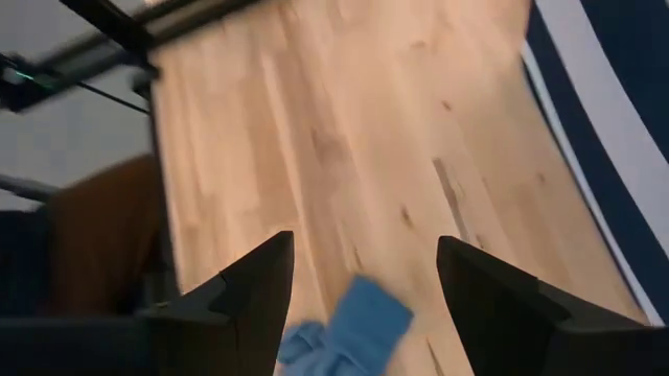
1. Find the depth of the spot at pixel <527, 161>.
37.8 cm
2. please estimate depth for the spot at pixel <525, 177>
37.5 cm
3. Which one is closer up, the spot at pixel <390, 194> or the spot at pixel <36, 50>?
The spot at pixel <390, 194>
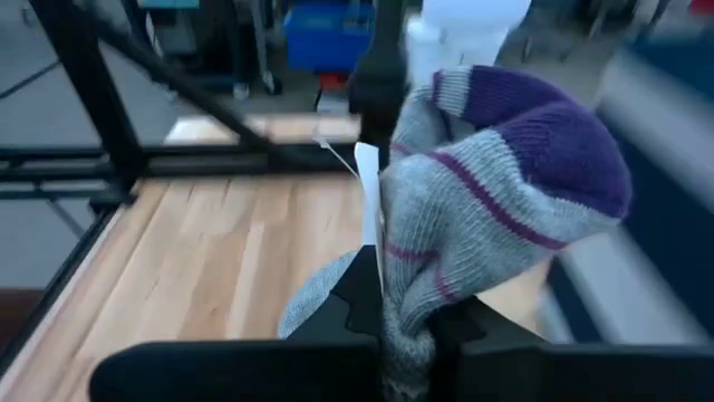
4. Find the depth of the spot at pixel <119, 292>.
38.7 cm
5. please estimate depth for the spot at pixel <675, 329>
19.5 cm
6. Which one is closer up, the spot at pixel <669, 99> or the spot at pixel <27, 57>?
The spot at pixel <669, 99>
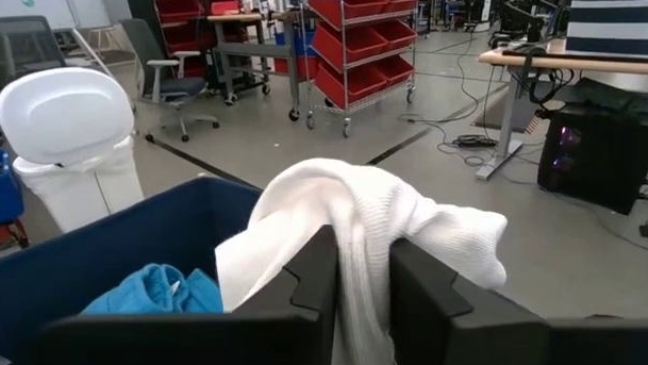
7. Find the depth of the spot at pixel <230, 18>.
345.6 cm
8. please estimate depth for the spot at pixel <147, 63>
296.5 cm
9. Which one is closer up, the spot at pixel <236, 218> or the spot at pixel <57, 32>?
The spot at pixel <236, 218>
